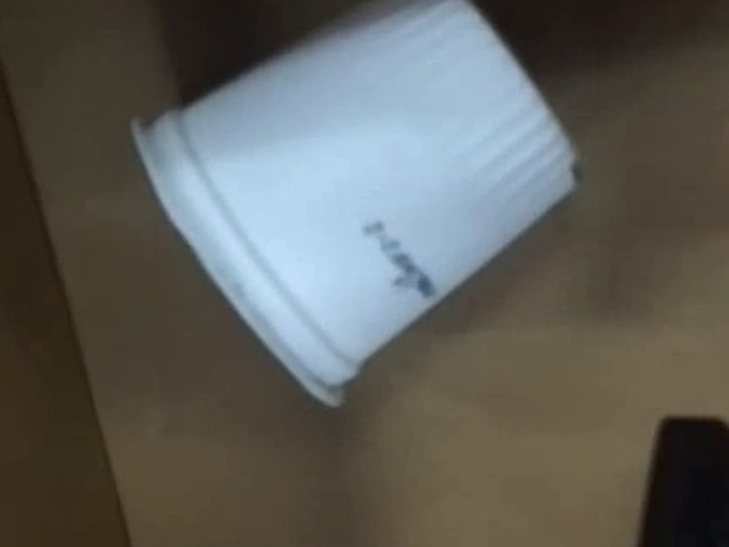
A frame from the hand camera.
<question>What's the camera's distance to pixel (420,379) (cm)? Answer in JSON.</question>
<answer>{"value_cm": 21.6}</answer>
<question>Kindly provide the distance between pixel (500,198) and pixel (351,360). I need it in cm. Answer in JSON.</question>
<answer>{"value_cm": 2.8}</answer>
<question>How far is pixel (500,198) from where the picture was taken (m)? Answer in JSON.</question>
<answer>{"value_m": 0.169}</answer>
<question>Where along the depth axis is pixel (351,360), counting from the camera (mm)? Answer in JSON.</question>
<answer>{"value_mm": 173}</answer>
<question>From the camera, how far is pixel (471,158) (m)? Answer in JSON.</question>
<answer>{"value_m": 0.167}</answer>
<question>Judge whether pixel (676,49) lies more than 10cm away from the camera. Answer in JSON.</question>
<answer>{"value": true}</answer>
